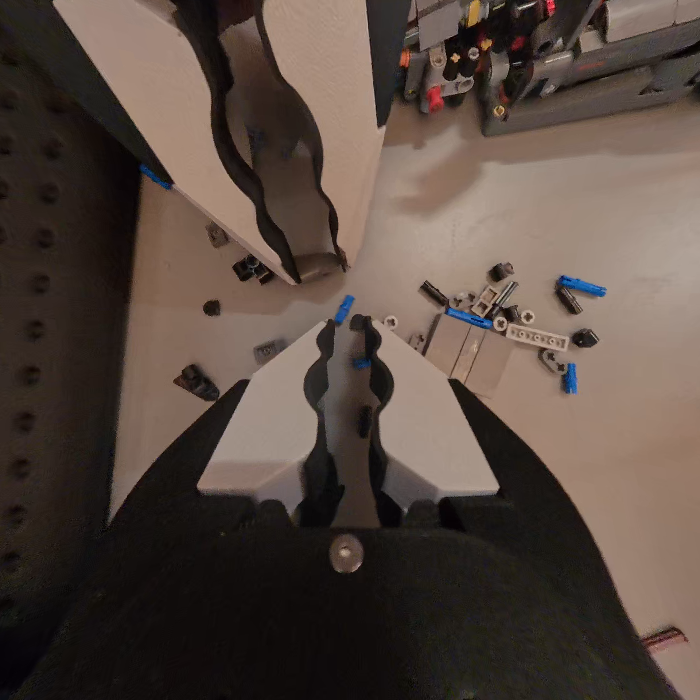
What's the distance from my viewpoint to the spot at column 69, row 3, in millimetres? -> about 64mm
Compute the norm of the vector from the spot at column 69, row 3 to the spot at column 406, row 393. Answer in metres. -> about 0.121m
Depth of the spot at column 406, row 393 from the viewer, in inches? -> about 3.5in
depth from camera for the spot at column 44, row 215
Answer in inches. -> about 5.5in
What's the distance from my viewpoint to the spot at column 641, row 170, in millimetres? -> about 159mm
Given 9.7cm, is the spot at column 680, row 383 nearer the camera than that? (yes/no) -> no
